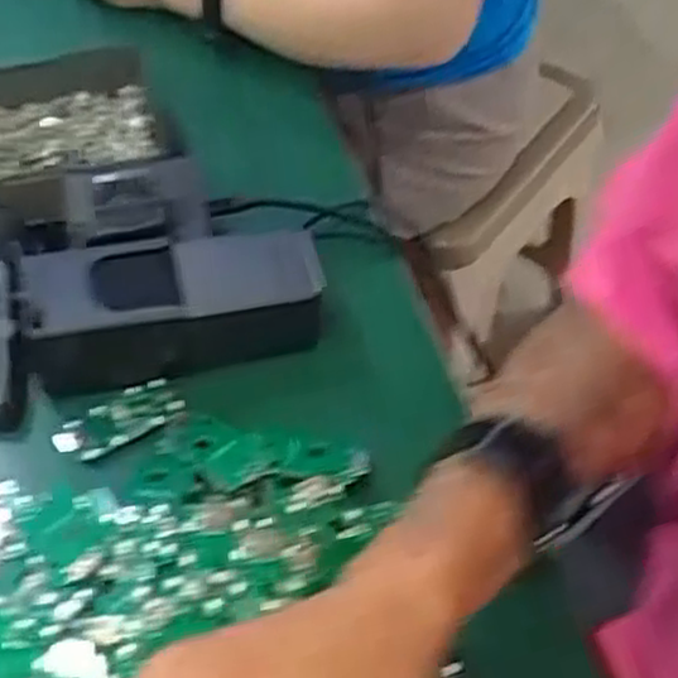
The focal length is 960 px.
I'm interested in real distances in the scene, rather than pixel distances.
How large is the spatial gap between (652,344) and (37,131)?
1.435ft

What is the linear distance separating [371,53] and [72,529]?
383mm

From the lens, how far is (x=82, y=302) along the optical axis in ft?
1.605

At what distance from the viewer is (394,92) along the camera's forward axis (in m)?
0.794

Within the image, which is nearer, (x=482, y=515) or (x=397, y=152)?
(x=482, y=515)

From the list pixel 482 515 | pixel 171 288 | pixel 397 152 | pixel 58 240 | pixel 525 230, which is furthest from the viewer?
pixel 525 230

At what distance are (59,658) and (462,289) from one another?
612 millimetres

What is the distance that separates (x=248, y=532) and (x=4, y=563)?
11.8 cm

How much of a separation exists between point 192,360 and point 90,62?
0.845 ft

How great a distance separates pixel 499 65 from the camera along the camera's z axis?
0.845 meters

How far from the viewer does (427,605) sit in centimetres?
31.3

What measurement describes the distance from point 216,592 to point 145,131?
0.327 meters

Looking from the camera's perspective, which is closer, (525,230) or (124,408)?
(124,408)

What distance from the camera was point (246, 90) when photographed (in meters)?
0.704

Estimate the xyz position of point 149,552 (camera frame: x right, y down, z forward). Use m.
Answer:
(-0.089, 0.100, 0.445)

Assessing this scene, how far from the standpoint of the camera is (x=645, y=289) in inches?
15.51

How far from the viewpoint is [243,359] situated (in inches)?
21.11

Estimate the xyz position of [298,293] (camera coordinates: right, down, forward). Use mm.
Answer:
(-22, -24, 516)

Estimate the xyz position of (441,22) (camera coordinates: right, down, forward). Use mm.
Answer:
(69, -212, 650)

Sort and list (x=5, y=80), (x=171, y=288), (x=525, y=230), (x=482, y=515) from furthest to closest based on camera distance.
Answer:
(x=525, y=230) → (x=5, y=80) → (x=171, y=288) → (x=482, y=515)

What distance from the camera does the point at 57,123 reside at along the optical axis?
64.8 centimetres

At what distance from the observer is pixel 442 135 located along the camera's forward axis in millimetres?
838

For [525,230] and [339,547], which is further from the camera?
[525,230]
